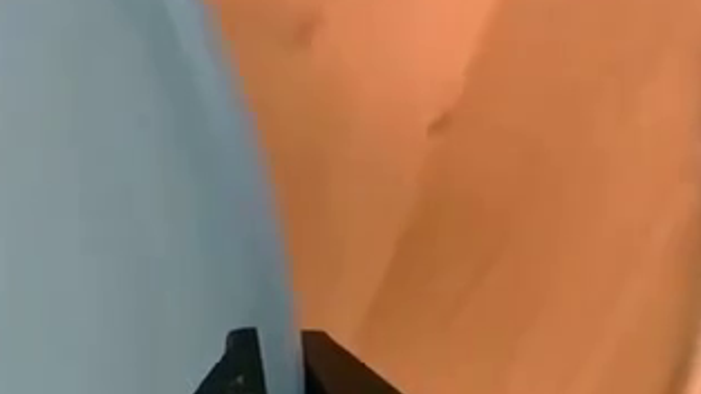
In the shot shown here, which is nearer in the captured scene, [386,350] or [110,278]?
[110,278]

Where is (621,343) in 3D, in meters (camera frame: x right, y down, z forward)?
(0.077, 0.043, 0.225)

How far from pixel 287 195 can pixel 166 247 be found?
0.351ft

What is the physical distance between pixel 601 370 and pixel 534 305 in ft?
0.088

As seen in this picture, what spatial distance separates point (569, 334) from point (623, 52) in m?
0.083

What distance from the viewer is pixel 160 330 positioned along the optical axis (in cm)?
12.5

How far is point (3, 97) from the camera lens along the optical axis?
130 millimetres

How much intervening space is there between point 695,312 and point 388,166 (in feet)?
0.316

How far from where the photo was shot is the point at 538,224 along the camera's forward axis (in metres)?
0.226

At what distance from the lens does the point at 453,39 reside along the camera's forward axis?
0.744 ft

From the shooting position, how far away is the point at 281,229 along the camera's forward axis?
23.0cm

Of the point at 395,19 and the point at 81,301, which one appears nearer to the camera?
the point at 81,301

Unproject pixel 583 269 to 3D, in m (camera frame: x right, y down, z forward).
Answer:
(0.067, 0.022, 0.225)

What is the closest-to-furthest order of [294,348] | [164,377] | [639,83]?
[294,348]
[164,377]
[639,83]

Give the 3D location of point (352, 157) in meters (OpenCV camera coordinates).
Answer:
(0.000, -0.012, 0.228)

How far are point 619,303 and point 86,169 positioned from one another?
0.163 metres

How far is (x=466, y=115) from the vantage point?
0.227 m

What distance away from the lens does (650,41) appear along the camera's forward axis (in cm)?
22.5

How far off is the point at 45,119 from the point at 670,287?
0.180 m

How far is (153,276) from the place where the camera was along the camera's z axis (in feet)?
0.409

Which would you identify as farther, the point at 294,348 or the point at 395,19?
the point at 395,19

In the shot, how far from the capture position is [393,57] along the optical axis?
227mm

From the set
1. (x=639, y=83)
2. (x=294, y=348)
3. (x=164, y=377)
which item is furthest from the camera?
(x=639, y=83)
